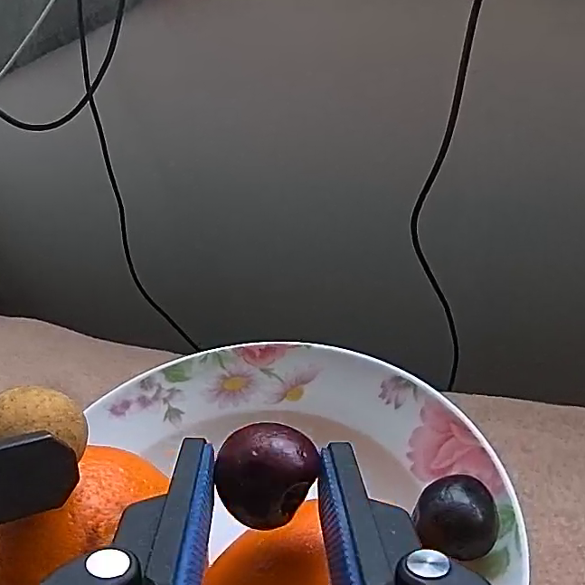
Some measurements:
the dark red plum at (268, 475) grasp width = 0.8in
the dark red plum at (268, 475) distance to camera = 4.4in
